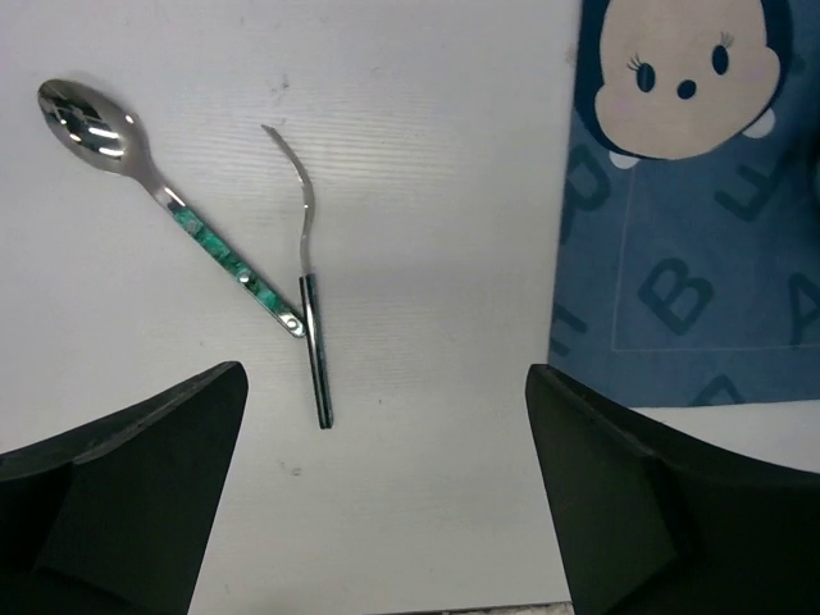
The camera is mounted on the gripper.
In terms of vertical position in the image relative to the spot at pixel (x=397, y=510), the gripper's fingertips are further up.
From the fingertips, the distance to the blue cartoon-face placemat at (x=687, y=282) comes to 32 cm.
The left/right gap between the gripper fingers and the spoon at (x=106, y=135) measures 17 cm to the left.
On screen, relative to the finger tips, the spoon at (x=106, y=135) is higher.
